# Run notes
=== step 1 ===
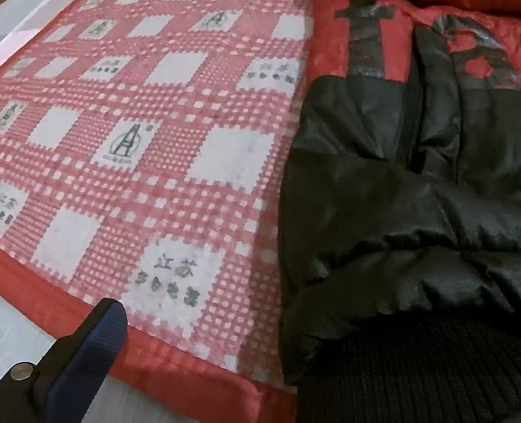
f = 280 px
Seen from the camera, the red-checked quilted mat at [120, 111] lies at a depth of 17.3 cm.
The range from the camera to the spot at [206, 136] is 15.8 cm.
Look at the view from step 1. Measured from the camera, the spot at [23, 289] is 11.7 cm away.
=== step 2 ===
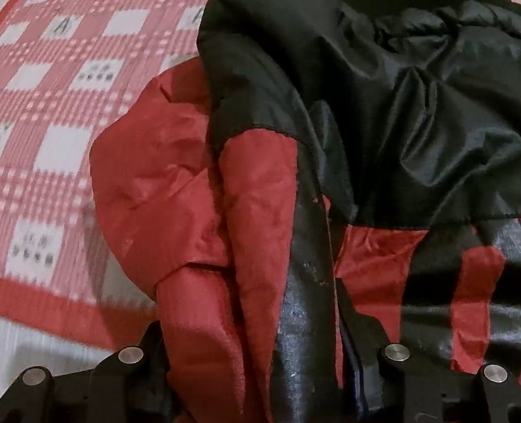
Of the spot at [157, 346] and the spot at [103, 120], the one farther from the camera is the spot at [103, 120].
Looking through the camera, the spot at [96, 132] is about 17.5 cm away.
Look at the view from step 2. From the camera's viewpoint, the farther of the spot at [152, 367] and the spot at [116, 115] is the spot at [116, 115].
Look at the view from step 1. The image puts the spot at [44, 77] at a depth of 20.0 cm.
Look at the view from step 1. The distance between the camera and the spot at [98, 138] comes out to 16.4 cm.
